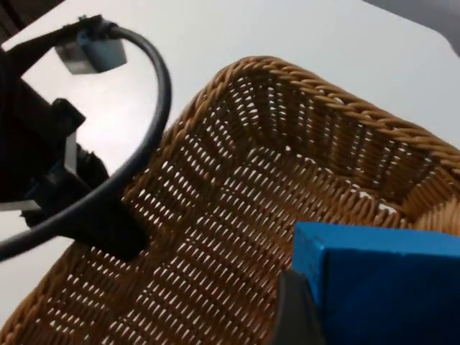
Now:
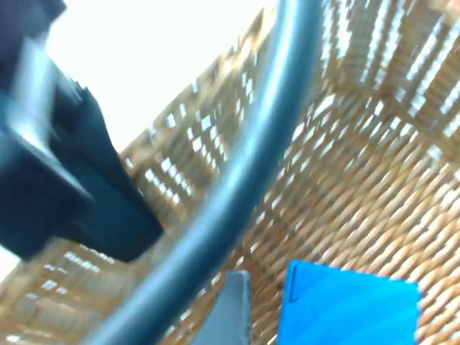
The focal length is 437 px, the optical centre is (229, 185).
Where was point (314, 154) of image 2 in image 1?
[249, 182]
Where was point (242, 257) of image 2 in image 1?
[208, 257]
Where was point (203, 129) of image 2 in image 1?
[170, 171]
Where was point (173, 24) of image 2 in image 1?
[154, 106]
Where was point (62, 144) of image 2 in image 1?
[82, 180]
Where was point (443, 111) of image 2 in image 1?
[327, 143]
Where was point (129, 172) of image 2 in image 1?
[123, 201]
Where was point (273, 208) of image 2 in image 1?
[226, 221]
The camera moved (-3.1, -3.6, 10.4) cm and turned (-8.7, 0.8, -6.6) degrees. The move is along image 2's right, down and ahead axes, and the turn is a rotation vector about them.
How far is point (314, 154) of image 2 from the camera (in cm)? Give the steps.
Match in image 1: (249, 182)
Lens distortion: small
With the camera's turn undone = (249, 182) rotated by (8.7, -0.8, 6.6) degrees = (247, 117)
Disparity in x = 247 − 314 = -67 px
Pixels from centre = 247 − 229 = 18 px
Depth = (focal length × move right − pixels from centre × move ahead) ÷ disparity = (437 × (-3.1) − 18 × 10.4) ÷ (-67) = (-1354.7 − 187.2) ÷ (-67) = -1541.9 ÷ (-67) = 23.0 cm
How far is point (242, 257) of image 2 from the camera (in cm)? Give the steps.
Match in image 1: (208, 257)
Lens distortion: small
With the camera's turn undone = (208, 257) rotated by (8.7, -0.8, 6.6) degrees = (198, 187)
Disparity in y = 187 − 257 = -70 px
Pixels from centre = 187 − 185 = 2 px
Depth = (focal length × move down − pixels from centre × move ahead) ÷ disparity = (437 × (-3.6) − 2 × 10.4) ÷ (-70) = (-1573.2 − 20.8) ÷ (-70) = -1594 ÷ (-70) = 22.8 cm
